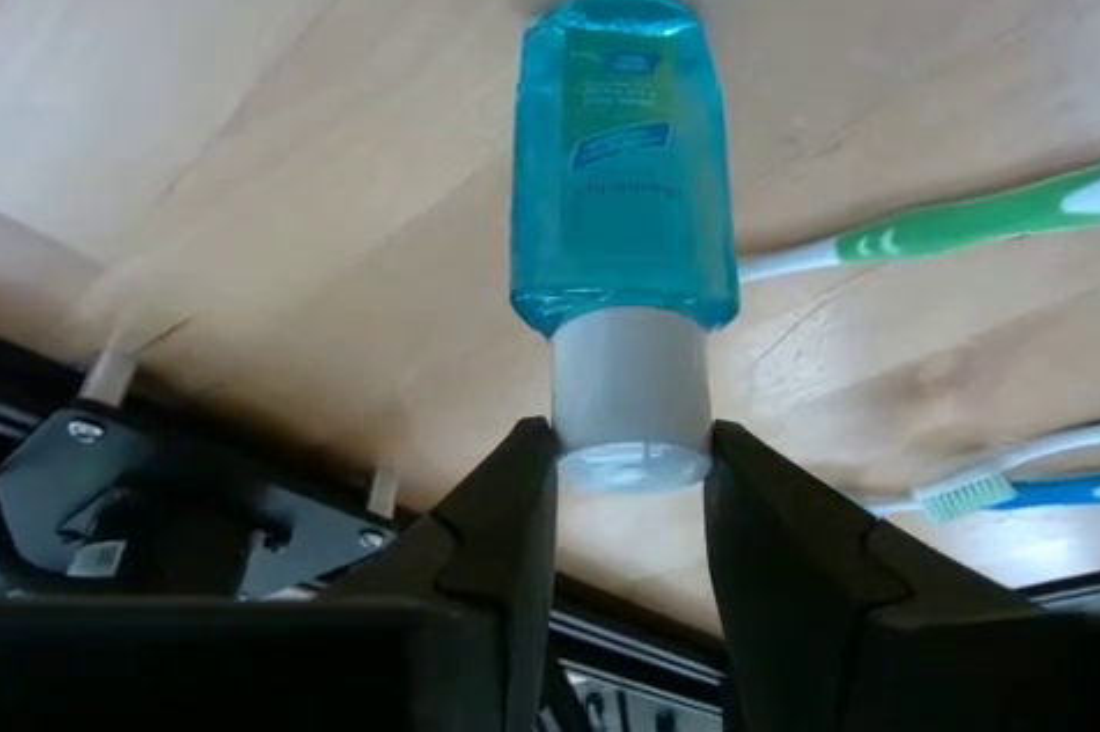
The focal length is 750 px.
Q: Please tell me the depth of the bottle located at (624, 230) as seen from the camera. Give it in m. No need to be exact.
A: Approximately 0.11m.
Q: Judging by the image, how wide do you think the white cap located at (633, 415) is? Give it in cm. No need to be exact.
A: Approximately 2cm.
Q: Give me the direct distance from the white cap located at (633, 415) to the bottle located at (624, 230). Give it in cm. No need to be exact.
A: Approximately 3cm.
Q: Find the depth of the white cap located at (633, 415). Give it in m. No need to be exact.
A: Approximately 0.10m.
